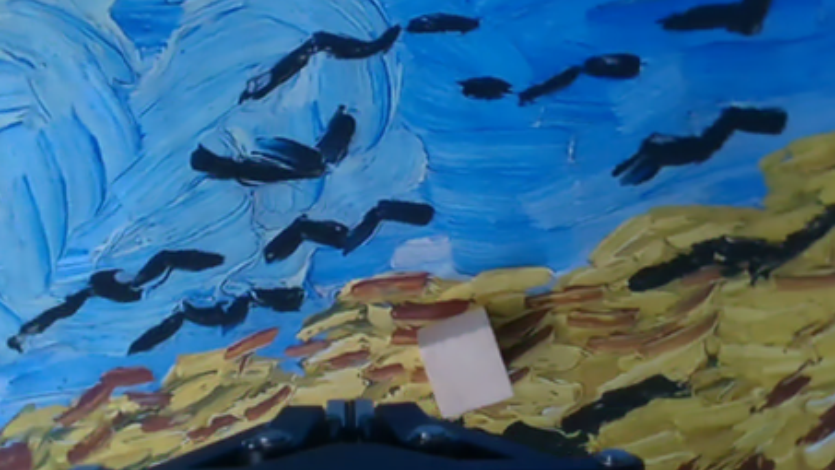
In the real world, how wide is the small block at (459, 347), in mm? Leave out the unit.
29
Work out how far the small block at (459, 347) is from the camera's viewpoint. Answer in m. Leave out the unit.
0.323
